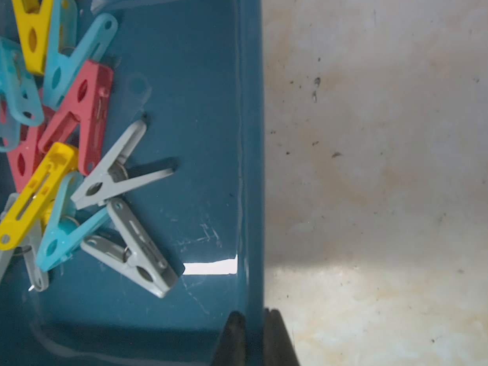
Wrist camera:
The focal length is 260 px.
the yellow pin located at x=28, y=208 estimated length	65 millimetres
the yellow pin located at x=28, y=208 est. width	16 millimetres
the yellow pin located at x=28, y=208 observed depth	143 millimetres
